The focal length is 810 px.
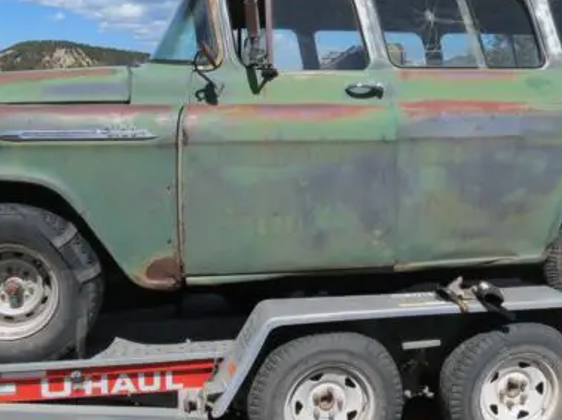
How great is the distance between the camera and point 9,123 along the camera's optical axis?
12.4 ft

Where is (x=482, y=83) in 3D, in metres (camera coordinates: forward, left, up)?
(4.19, -1.05, 0.66)

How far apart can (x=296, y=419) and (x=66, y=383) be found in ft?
3.61

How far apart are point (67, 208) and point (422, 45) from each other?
2.00 metres

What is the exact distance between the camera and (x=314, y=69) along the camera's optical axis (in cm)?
414

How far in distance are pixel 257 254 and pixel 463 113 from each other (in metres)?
1.24

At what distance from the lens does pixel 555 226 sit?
4.15 metres

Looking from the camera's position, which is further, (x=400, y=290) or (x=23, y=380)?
(x=400, y=290)

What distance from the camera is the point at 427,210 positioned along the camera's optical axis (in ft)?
13.1

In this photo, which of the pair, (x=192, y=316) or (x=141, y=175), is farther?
(x=192, y=316)

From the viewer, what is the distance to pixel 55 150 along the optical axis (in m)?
3.80

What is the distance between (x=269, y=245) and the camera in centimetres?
393

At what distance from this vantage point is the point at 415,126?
394cm

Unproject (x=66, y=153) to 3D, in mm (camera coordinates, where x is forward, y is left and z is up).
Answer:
(3802, 998, 264)

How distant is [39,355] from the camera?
396 cm

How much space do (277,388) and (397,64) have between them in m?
1.74

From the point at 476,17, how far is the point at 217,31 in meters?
1.39

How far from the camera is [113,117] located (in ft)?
12.5

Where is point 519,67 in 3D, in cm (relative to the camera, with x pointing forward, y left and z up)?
(430, -128, 77)

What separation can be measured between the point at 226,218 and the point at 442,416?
151 cm
